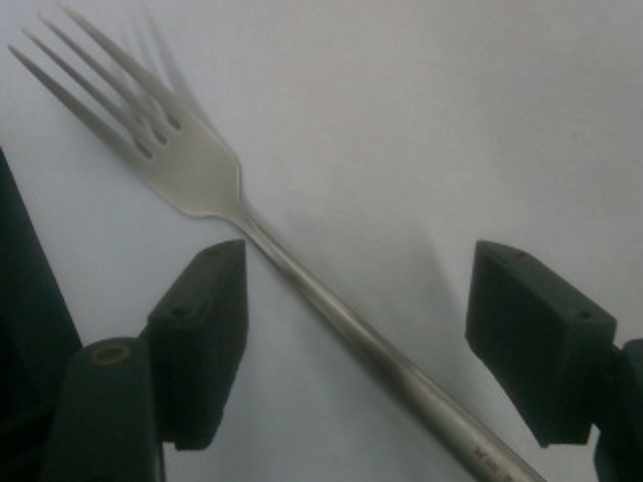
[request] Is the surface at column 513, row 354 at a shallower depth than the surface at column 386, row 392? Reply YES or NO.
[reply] YES
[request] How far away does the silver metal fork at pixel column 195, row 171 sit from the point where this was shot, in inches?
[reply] 5.0 in
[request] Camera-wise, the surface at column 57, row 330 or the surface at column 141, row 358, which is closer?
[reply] The surface at column 141, row 358
